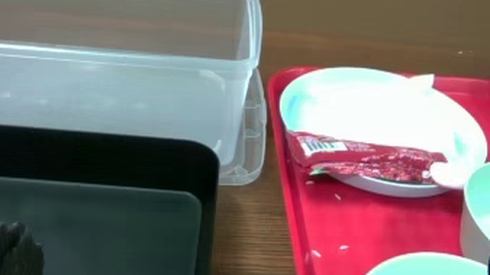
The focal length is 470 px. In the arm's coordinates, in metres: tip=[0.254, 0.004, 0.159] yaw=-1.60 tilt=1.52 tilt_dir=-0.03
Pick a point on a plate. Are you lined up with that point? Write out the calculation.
Plate: pixel (383, 109)
Going straight down, the gripper lands: below the image
Gap right in the image: about 0.136 m
Gap up in the image: about 0.332 m
Image right, in the arm's axes = (cos(yaw), sin(yaw)) = (cos(-1.60), sin(-1.60)) = (-0.029, -1.000)
Image up, in the arm's axes = (-sin(yaw), cos(yaw)) = (1.000, -0.029)
Move = gap right * image right + gap up * image up = 0.136 * (-0.029, -1.000) + 0.332 * (1.000, -0.029) = (0.328, -0.146) m
Target = tip + move = (0.254, 0.004) + (0.328, -0.146) = (0.582, -0.142) m
Length of the move = sqrt(0.328^2 + (-0.146)^2) = 0.359 m
Lined up (within 0.02 m)? 0.359 >= 0.02, so no
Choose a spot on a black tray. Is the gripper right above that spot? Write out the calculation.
Black tray: pixel (5, 210)
Going straight down, the gripper lands: below the image
Gap right in the image: about -0.154 m
Gap up in the image: about 0.160 m
Image right, in the arm's axes = (cos(yaw), sin(yaw)) = (cos(-1.60), sin(-1.60)) = (-0.029, -1.000)
Image up, in the arm's axes = (-sin(yaw), cos(yaw)) = (1.000, -0.029)
Move = gap right * image right + gap up * image up = -0.154 * (-0.029, -1.000) + 0.160 * (1.000, -0.029) = (0.164, 0.149) m
Target = tip + move = (0.254, 0.004) + (0.164, 0.149) = (0.418, 0.153) m
Length of the move = sqrt(0.164^2 + 0.149^2) = 0.222 m
Lined up (within 0.02 m)? 0.222 >= 0.02, so no
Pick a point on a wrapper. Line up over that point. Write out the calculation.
Wrapper: pixel (366, 162)
Going straight down, the gripper lands: below the image
Gap right in the image: about 0.092 m
Gap up in the image: about 0.212 m
Image right, in the arm's axes = (cos(yaw), sin(yaw)) = (cos(-1.60), sin(-1.60)) = (-0.029, -1.000)
Image up, in the arm's axes = (-sin(yaw), cos(yaw)) = (1.000, -0.029)
Move = gap right * image right + gap up * image up = 0.092 * (-0.029, -1.000) + 0.212 * (1.000, -0.029) = (0.209, -0.098) m
Target = tip + move = (0.254, 0.004) + (0.209, -0.098) = (0.463, -0.094) m
Length of the move = sqrt(0.209^2 + (-0.098)^2) = 0.231 m
Lined up already (within 0.02 m)? 0.231 >= 0.02, so no
